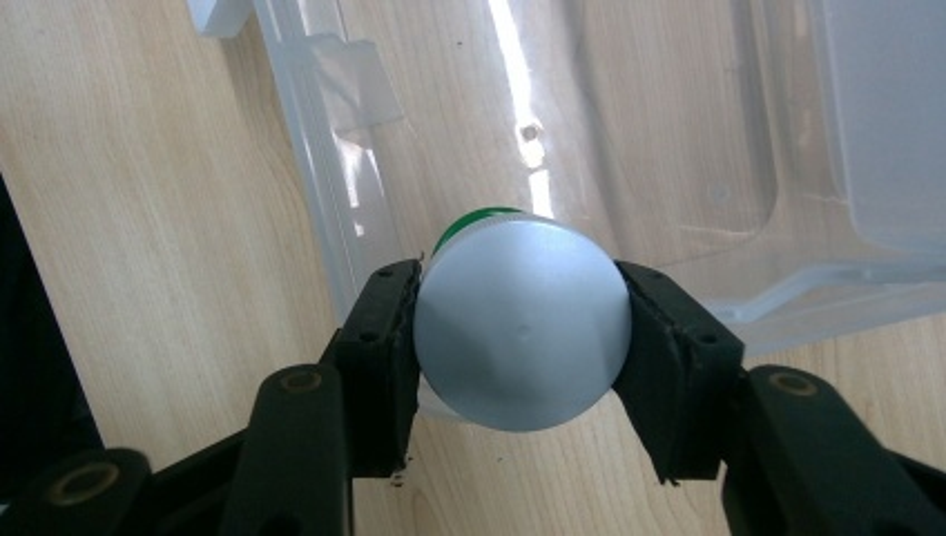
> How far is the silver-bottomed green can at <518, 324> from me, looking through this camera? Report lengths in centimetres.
The silver-bottomed green can at <518, 324> lies at roughly 8.7 centimetres from the camera.
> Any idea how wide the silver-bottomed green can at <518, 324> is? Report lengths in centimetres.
The real width of the silver-bottomed green can at <518, 324> is roughly 3.9 centimetres.
